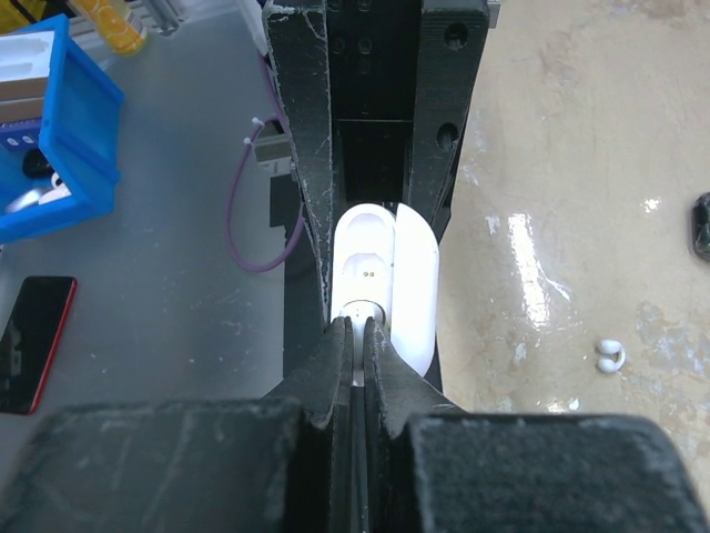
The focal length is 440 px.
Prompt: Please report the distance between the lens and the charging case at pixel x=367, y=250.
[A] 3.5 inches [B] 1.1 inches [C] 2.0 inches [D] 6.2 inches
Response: D

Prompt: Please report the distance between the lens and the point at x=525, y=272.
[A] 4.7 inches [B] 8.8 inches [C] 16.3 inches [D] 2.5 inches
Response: C

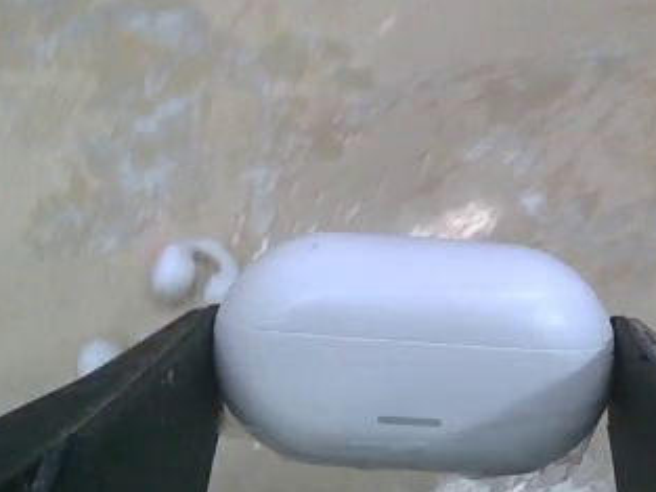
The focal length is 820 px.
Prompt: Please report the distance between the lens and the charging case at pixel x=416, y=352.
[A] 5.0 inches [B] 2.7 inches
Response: A

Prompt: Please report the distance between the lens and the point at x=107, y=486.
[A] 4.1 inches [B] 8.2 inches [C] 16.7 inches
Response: A

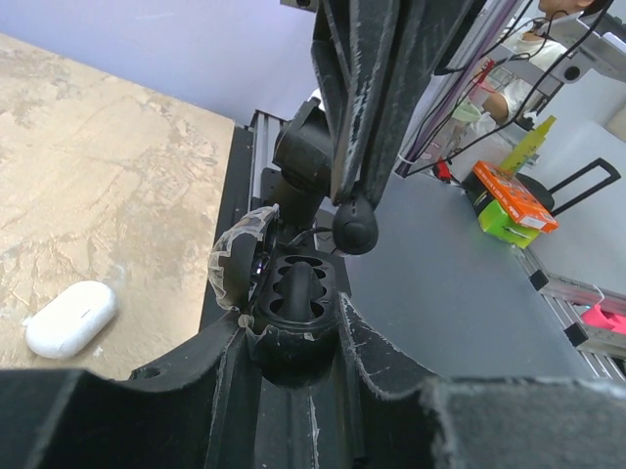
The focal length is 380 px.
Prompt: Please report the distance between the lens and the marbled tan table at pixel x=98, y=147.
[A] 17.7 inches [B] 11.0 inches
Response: A

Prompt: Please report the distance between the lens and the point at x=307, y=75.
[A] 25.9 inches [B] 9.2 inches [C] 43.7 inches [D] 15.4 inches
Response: A

